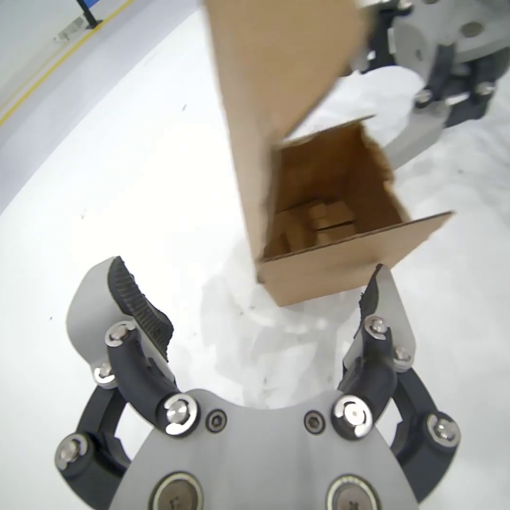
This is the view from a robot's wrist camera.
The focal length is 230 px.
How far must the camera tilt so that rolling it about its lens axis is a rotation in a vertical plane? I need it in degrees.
67 deg.
